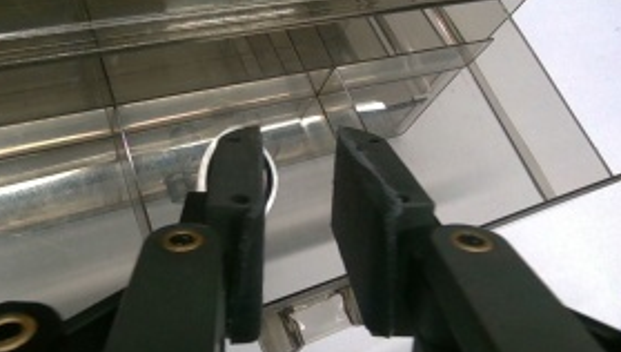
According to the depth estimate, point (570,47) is 353 mm from the camera.
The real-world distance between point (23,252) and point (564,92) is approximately 325 mm.
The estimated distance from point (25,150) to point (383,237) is 106 mm.
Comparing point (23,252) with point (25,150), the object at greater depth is point (23,252).
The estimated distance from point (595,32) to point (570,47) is 37 mm.
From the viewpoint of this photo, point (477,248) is 76 mm away.
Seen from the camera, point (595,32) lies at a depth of 372 mm.
